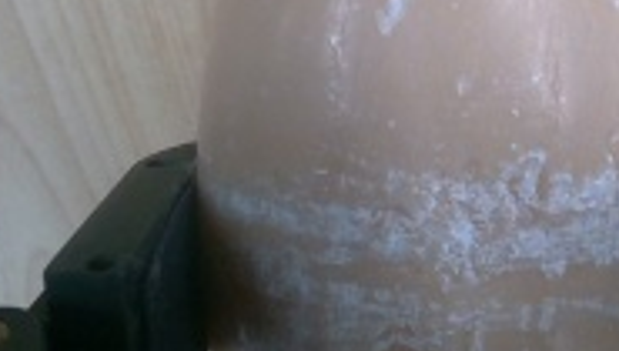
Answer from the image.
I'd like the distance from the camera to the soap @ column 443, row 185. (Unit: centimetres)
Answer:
6.1 centimetres
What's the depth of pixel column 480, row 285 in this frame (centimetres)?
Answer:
6.4 centimetres
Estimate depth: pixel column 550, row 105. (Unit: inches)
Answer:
2.3 inches
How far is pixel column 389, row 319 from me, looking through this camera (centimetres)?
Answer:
6.6 centimetres
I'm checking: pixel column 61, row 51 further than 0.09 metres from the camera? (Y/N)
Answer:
Y
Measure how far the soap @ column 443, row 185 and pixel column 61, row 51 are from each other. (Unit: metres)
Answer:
0.119 metres
